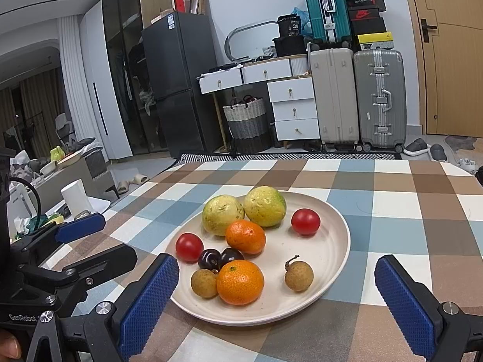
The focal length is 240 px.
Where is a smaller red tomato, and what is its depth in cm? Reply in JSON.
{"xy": [305, 221], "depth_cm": 25.2}
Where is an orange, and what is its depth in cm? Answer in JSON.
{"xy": [240, 278], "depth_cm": 18.0}
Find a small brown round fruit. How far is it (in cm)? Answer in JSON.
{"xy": [203, 279], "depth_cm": 19.2}
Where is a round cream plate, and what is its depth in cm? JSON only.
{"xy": [325, 251], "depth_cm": 23.4}
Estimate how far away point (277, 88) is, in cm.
166.2
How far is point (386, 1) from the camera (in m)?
1.368
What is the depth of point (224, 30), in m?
1.936
